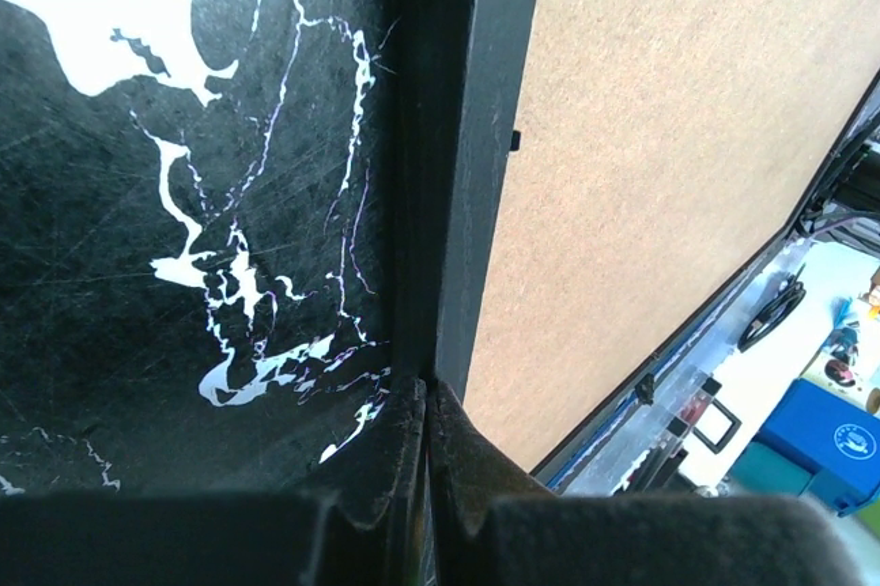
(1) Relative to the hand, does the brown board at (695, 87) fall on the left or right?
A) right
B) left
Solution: A) right
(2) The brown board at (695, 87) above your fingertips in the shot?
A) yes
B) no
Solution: A) yes
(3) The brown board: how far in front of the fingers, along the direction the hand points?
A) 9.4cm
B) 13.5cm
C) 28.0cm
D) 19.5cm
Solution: A) 9.4cm
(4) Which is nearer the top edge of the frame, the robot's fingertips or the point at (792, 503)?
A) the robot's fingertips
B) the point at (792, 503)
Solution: A) the robot's fingertips
